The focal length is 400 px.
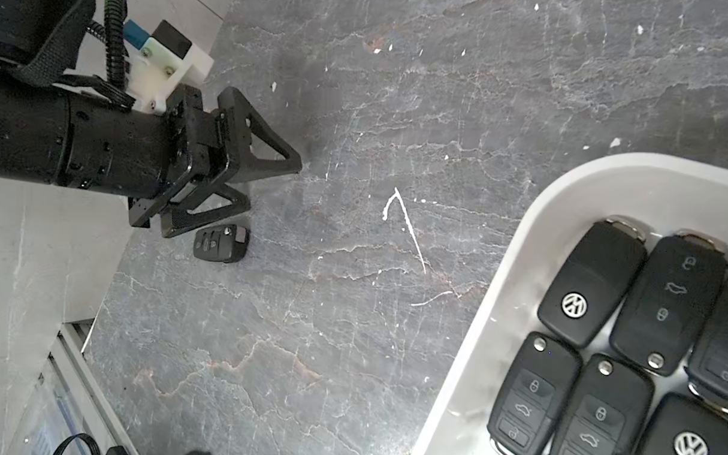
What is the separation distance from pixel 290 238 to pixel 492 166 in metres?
0.19

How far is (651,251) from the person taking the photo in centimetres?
19.6

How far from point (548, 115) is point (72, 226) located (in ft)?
1.92

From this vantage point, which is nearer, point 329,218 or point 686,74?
point 686,74

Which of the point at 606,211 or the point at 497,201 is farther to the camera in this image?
the point at 497,201

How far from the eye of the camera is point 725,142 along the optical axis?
0.633 ft

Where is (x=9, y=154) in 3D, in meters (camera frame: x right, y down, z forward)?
(-0.189, -0.037, 0.247)

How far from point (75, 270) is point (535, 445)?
0.61 m

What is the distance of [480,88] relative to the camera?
11.42 inches

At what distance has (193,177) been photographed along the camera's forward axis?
292 mm

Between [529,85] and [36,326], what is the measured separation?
65.6 cm

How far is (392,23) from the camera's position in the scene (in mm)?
357

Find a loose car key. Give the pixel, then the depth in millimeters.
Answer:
[221, 241], 411 millimeters

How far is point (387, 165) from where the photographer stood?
12.81 inches

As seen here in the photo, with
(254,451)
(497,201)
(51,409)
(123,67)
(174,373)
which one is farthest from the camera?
(51,409)

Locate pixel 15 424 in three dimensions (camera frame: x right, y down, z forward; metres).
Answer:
(-0.464, 0.250, 0.603)

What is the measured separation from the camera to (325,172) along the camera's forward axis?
0.37m

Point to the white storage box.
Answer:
(483, 316)

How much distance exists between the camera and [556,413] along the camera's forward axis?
199 millimetres
